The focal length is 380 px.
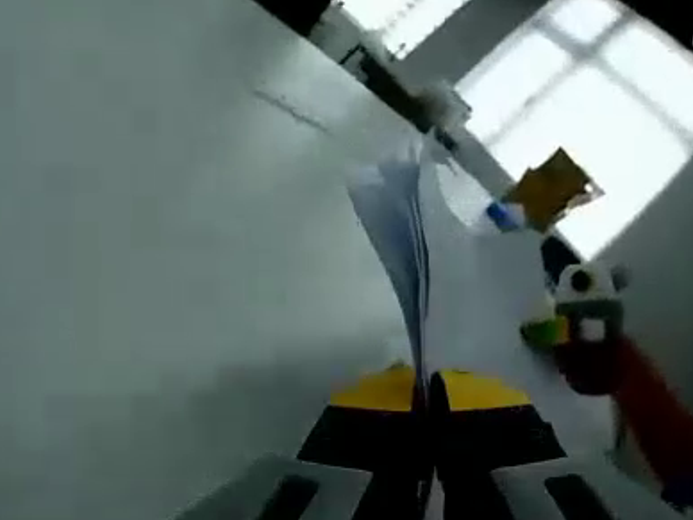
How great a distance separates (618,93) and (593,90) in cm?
19.9

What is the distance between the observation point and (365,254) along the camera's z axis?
0.311 meters

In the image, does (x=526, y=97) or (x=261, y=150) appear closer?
(x=261, y=150)

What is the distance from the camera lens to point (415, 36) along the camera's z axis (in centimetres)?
306.1

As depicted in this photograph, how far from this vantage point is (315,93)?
0.579m

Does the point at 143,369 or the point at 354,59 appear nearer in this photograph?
the point at 143,369

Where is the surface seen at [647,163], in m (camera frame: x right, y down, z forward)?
(1.982, -0.575, 1.850)

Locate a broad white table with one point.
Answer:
(84,229)

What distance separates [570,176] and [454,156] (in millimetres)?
1362

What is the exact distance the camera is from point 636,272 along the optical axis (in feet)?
6.184

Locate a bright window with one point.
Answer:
(602, 104)

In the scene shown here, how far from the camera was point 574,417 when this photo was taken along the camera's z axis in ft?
1.256

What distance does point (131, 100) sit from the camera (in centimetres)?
19.5

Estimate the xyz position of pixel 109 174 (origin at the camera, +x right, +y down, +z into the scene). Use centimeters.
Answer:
(-11.7, -3.4, 15.3)

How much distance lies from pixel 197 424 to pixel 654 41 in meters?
3.285

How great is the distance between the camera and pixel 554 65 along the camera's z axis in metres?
2.267

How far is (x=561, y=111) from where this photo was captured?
2.241 metres

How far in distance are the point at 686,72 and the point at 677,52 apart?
20.2 cm
